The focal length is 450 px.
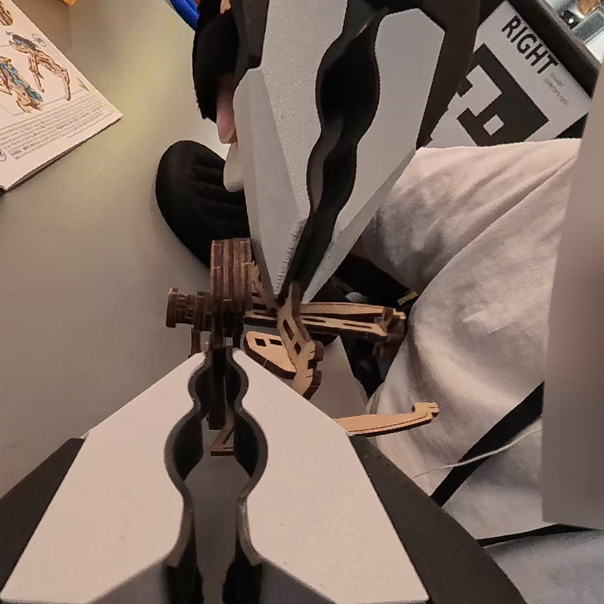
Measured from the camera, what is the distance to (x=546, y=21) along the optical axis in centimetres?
73.7

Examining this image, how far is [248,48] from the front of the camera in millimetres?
142

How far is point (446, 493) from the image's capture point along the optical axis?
316mm

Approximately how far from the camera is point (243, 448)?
0.100m

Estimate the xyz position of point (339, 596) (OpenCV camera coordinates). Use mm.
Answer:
(5, 43, 59)

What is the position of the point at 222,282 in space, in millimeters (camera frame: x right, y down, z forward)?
(-24, -4, 131)

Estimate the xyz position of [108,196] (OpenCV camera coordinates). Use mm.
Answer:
(-111, -57, 255)

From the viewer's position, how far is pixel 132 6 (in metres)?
0.482

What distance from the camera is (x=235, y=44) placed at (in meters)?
0.164

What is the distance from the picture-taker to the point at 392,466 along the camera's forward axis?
8.7 cm

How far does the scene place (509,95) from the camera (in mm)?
756

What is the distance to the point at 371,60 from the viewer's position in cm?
16.3
